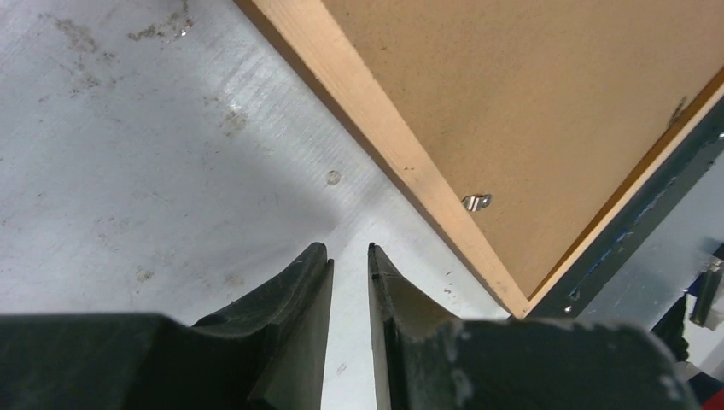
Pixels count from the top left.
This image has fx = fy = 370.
Comparing point (x=676, y=311) with point (x=348, y=221), the nearer to the camera is point (x=348, y=221).
The distance between the lens and point (x=286, y=286) is 3.8 inches.
Point (x=599, y=302) is at a depth of 17.1 inches.
The difference in camera distance, point (x=618, y=314) minus point (x=413, y=276), is 11.9 inches.
The distance from the camera to point (x=49, y=291) is 4.5 inches.
